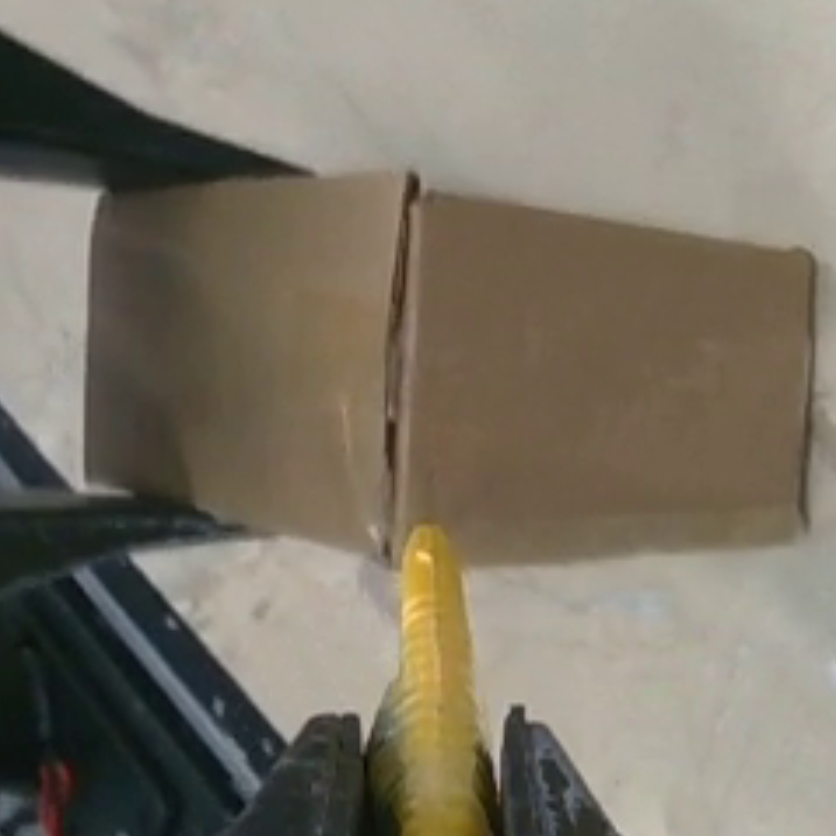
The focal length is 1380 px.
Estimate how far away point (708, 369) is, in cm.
26.6
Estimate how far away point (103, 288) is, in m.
0.279
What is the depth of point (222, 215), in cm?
24.7
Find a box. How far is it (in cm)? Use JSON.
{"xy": [337, 362], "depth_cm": 22.6}
